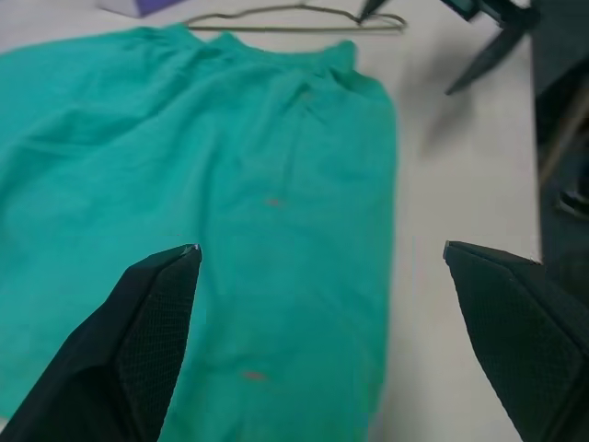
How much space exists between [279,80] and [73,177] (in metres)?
0.18

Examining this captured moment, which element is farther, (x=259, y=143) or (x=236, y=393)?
(x=259, y=143)

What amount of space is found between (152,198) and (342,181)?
12.8 centimetres

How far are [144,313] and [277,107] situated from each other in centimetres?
25.5

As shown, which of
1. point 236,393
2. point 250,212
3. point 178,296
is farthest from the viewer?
point 250,212

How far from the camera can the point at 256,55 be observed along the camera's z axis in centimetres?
35.2

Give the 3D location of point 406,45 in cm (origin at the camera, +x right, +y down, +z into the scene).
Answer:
(12.1, -18.9, 38.0)

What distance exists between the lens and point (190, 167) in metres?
0.25

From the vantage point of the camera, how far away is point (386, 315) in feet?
0.61

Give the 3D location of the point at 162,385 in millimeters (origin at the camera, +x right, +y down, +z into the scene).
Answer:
(-26, 33, 74)

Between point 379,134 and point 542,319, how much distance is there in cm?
23.3

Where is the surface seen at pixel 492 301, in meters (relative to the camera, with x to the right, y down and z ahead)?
(0.045, 0.018, 0.081)

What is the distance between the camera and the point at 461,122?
298 millimetres

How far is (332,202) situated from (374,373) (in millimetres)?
109

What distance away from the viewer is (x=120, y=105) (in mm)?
306

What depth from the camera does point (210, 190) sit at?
24.2 centimetres

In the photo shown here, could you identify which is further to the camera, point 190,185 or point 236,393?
point 190,185

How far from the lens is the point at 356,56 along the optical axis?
36.7cm

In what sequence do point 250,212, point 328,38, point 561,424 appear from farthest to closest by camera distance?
point 328,38 → point 250,212 → point 561,424

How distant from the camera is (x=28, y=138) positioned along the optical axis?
278mm

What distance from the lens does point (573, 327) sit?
2.41 inches

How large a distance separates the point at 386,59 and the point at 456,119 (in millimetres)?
111

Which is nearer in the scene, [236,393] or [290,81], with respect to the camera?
[236,393]
